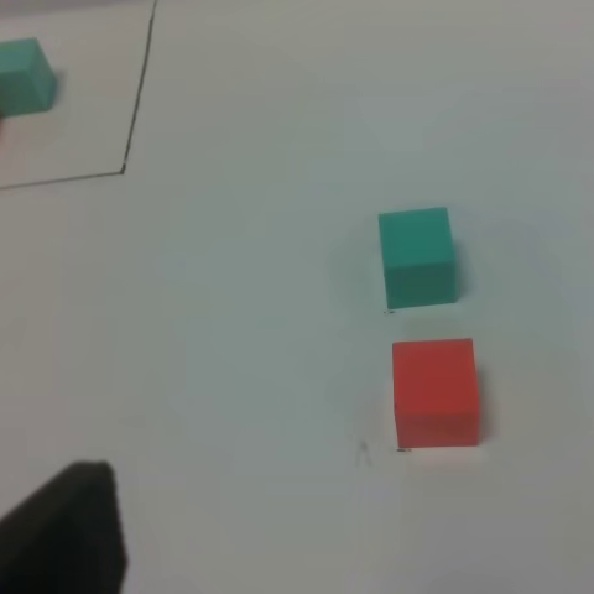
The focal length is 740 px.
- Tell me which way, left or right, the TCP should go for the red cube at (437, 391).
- right
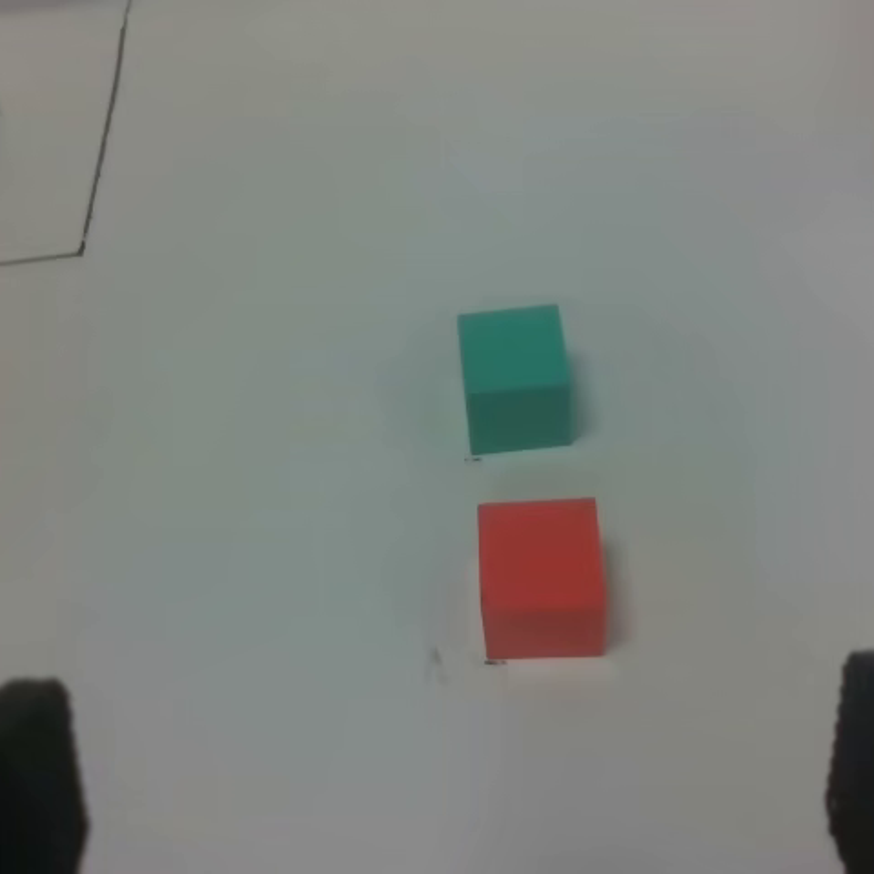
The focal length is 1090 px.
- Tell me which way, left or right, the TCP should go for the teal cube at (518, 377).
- right
